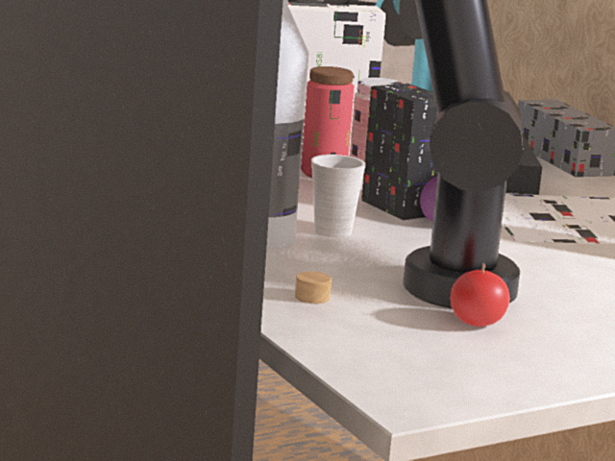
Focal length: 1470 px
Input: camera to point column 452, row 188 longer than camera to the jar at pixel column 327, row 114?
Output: no
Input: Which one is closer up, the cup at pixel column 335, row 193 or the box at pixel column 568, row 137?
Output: the cup
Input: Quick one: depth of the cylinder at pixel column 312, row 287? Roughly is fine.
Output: 1.6 meters
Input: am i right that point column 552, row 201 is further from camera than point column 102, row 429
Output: yes
